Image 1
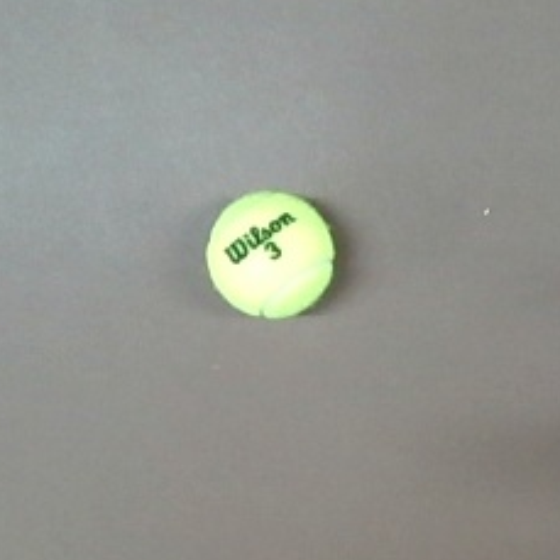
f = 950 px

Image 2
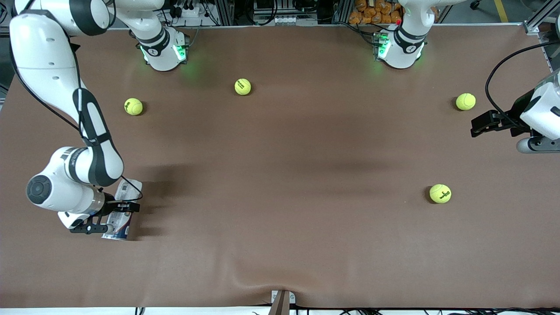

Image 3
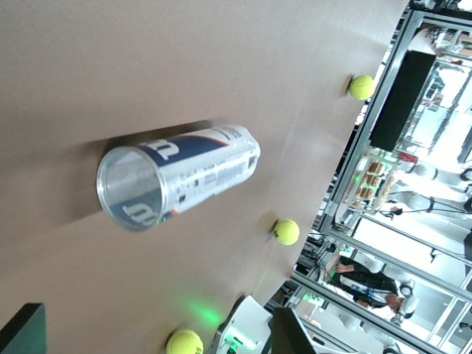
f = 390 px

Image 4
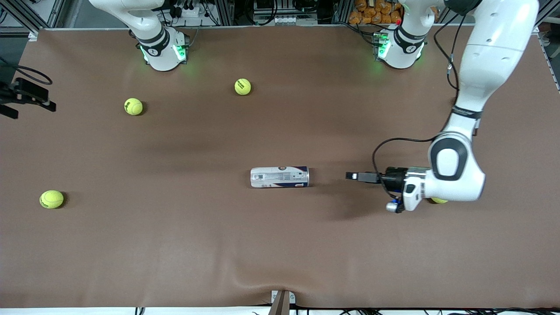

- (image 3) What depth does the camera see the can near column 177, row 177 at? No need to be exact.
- 34cm
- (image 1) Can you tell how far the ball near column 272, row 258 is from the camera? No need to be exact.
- 50cm
